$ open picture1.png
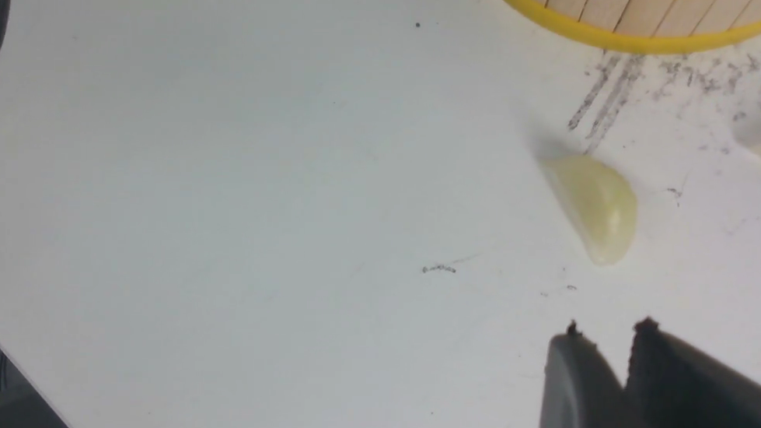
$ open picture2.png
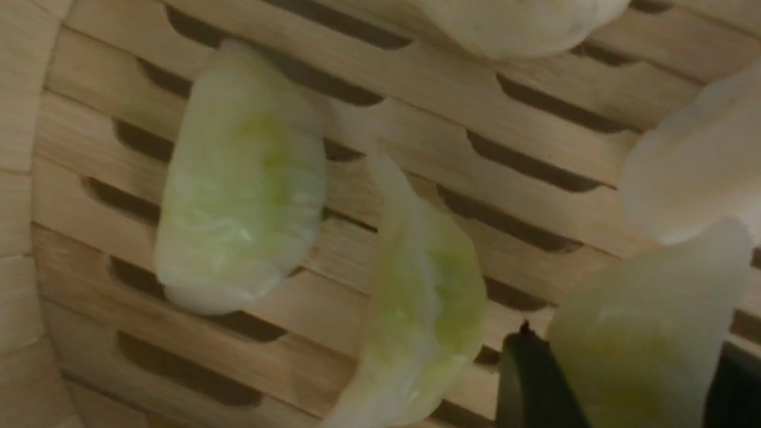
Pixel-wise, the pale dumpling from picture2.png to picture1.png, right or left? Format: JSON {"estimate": "right"}
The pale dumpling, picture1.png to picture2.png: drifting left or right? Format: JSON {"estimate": "left"}
